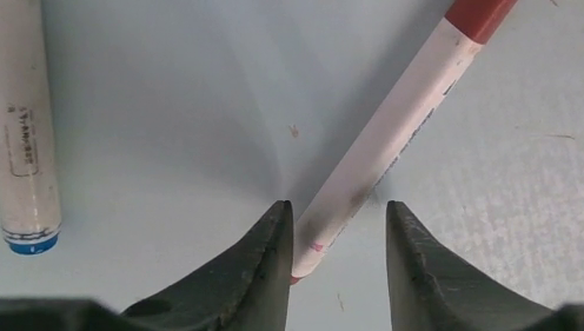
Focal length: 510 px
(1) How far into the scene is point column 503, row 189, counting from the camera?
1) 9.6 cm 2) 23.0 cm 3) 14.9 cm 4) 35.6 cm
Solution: 3) 14.9 cm
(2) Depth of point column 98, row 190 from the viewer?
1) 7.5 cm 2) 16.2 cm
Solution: 2) 16.2 cm
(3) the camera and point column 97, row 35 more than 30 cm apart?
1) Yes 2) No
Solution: 2) No
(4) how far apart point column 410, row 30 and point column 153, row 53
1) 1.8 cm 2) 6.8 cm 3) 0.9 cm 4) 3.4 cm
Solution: 2) 6.8 cm
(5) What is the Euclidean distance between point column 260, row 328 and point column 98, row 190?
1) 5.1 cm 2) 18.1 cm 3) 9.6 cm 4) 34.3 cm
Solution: 3) 9.6 cm
